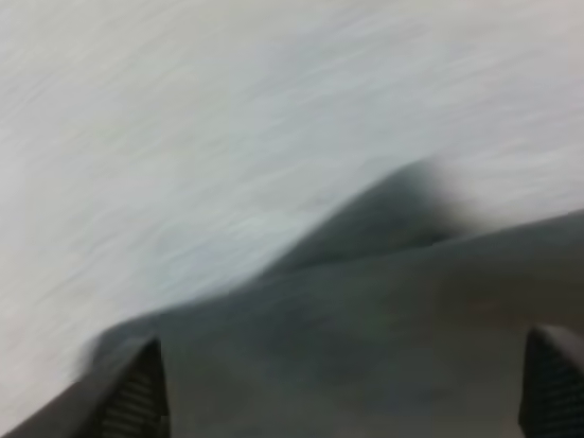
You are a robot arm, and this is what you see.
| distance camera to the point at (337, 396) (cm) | 24.4 |
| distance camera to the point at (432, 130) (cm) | 24.9 |
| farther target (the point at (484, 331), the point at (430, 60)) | point at (430, 60) |
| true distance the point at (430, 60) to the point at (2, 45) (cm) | 26.2 |
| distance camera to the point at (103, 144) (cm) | 33.4 |
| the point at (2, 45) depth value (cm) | 38.6 |
